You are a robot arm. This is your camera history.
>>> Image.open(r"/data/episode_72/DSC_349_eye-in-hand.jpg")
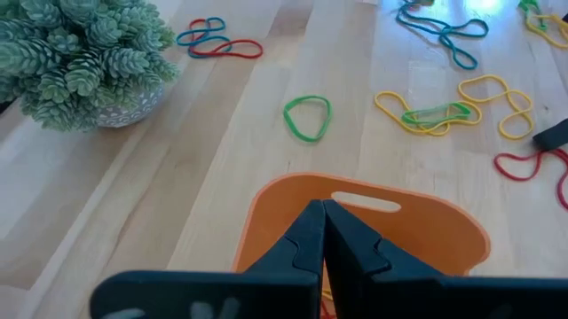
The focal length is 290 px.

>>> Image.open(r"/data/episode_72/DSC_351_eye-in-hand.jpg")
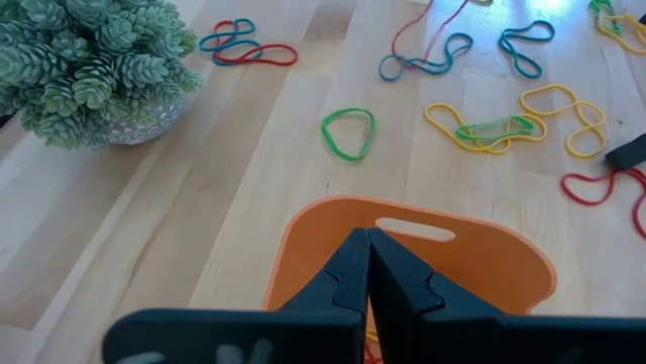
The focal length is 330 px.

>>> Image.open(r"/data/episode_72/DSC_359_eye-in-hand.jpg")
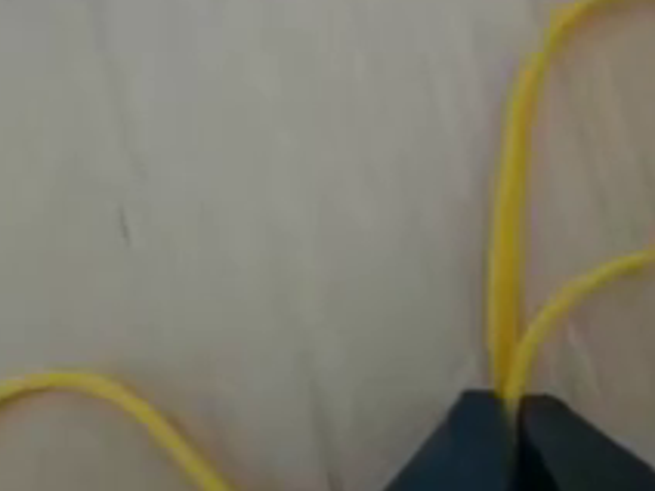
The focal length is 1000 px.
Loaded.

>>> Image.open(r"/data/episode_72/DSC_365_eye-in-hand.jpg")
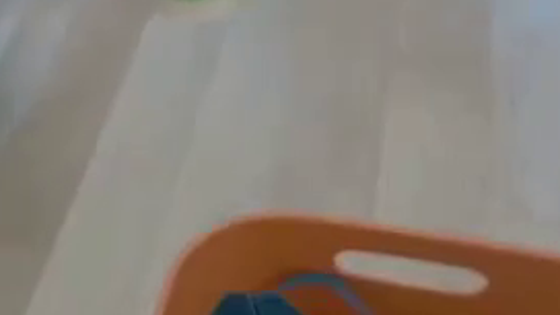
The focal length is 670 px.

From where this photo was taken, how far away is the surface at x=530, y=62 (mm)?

367 millimetres

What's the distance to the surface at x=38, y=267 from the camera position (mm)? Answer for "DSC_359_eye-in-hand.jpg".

97 millimetres

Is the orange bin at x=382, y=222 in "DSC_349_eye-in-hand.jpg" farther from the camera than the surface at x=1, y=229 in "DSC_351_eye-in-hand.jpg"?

Nope

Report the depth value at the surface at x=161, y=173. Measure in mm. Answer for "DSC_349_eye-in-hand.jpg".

274 millimetres

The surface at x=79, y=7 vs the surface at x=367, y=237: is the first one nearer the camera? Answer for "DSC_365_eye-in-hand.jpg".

Nope

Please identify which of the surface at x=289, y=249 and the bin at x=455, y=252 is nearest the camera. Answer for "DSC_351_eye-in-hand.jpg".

The surface at x=289, y=249

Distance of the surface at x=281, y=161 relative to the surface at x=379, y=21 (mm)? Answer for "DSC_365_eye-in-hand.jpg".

111 millimetres

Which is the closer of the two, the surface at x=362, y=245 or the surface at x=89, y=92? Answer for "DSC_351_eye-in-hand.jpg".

The surface at x=362, y=245

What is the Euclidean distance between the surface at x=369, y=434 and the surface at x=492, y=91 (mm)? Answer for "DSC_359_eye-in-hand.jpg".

33 millimetres

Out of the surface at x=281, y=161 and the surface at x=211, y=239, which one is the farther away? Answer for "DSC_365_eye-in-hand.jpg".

The surface at x=281, y=161

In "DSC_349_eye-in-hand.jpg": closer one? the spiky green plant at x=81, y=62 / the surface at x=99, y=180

The spiky green plant at x=81, y=62

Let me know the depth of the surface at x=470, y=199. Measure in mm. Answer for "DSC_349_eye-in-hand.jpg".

269 millimetres

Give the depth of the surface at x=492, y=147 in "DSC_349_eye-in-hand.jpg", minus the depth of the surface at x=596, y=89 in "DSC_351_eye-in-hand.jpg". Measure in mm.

-55 millimetres

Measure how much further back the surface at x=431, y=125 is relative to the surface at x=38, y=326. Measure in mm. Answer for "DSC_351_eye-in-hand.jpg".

104 millimetres

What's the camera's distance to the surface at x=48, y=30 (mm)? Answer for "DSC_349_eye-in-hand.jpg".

200 millimetres

